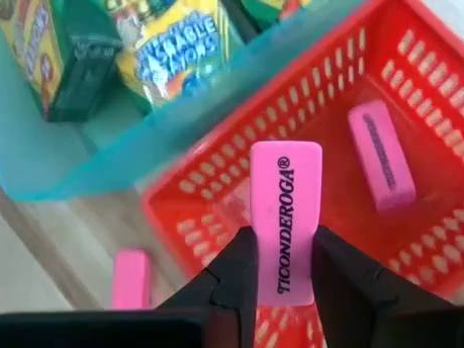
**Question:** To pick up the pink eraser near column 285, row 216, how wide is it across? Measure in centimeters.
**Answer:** 1.9 centimeters

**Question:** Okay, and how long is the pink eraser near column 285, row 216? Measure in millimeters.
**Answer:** 51 millimeters

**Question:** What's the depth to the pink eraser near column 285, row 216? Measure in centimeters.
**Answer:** 9.5 centimeters

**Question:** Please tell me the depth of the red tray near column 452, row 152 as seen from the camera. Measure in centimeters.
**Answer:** 17.1 centimeters

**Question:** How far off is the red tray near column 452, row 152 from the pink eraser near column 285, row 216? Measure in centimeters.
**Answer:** 12.4 centimeters

